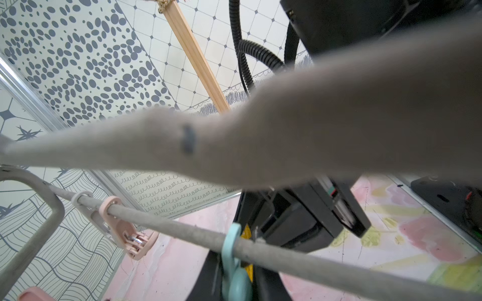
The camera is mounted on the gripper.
What lateral offset do the fingertips have to make up to be aligned with the teal peg at (229, 255)?

Left: 0.3 centimetres.

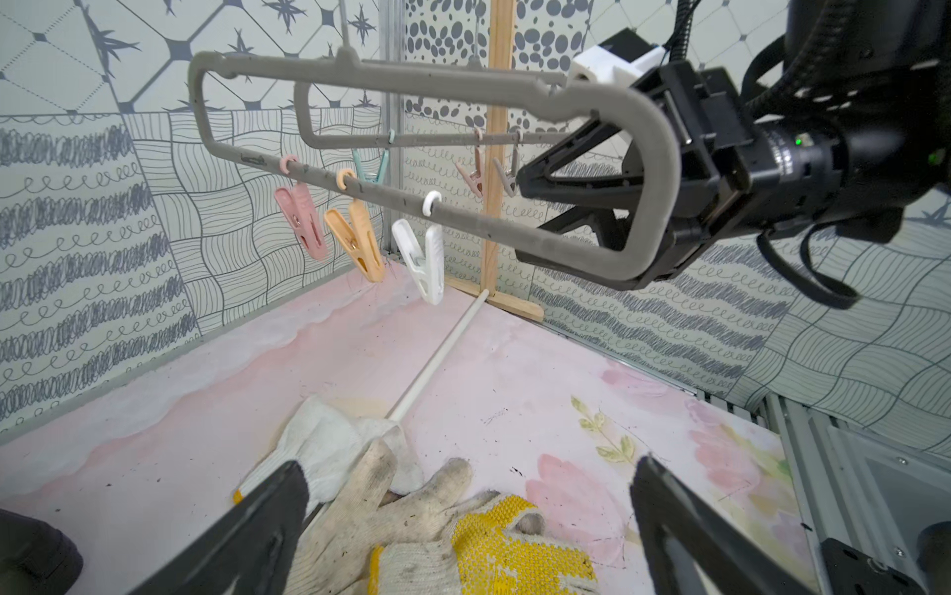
What lateral offset do the fingertips have to make up to be aligned with the yellow-dotted glove at (513, 556)?
A. right: 3.7 centimetres B. left: 3.7 centimetres

A. right: 3.7 centimetres

